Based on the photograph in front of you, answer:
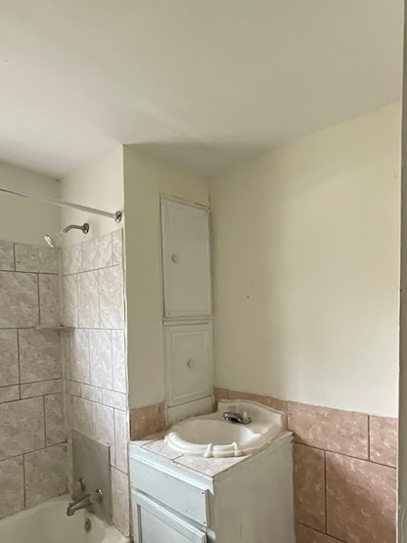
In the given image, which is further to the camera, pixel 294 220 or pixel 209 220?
pixel 209 220

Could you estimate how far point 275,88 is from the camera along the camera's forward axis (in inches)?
50.6

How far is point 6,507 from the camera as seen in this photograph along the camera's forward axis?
1680 mm

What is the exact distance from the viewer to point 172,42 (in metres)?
1.11

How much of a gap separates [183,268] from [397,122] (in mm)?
1174

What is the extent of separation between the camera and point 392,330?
122cm

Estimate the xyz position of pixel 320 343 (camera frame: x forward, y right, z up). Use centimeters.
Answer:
(143, 56, -35)

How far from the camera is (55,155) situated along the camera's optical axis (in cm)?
187

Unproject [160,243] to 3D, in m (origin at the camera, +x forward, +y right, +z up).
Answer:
(1.77, -0.21, 0.12)

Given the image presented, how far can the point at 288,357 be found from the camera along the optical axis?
60.5 inches

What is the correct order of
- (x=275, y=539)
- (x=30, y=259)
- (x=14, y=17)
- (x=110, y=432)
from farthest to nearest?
(x=30, y=259) > (x=110, y=432) > (x=275, y=539) > (x=14, y=17)

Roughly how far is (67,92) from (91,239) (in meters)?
0.69

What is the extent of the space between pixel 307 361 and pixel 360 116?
1.09 m

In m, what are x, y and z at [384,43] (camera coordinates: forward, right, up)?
(1.05, 0.56, 0.67)

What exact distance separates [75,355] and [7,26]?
56.2 inches

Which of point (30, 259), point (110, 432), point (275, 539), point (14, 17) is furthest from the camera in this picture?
point (30, 259)

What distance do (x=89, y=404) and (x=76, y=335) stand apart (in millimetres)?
401

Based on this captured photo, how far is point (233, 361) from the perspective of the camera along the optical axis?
1789 mm

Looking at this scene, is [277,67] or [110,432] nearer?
[277,67]

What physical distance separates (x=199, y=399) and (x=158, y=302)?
607 mm

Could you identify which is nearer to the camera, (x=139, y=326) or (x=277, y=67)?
(x=277, y=67)

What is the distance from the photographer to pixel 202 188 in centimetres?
202

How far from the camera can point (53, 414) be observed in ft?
6.28
